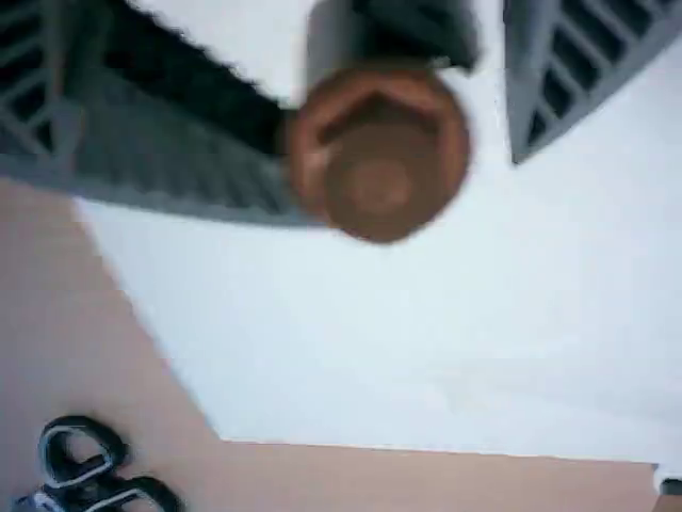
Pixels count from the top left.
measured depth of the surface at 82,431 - 19 cm
